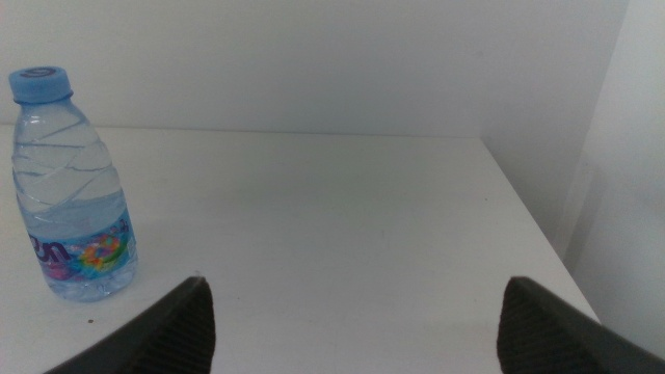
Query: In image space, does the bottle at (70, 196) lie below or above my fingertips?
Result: above
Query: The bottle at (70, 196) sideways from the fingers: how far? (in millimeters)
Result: left 177 millimeters
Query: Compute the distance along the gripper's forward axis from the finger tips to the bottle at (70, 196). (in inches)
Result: 7.2 inches
